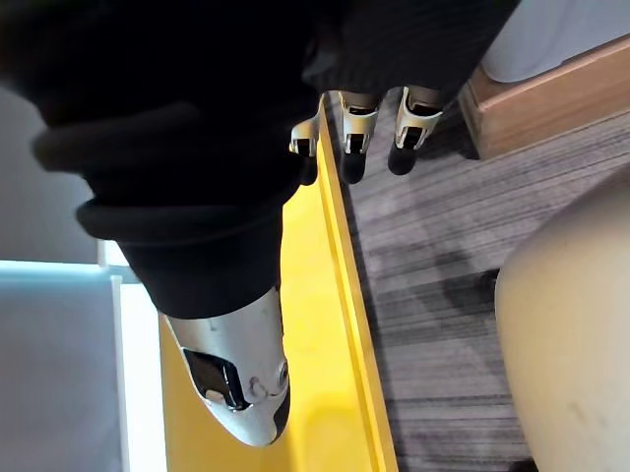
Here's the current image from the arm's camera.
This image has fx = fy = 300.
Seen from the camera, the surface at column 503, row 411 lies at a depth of 52 centimeters.
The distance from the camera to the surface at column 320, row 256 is 52 centimeters.
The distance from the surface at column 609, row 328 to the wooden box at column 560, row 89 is 46 centimeters.
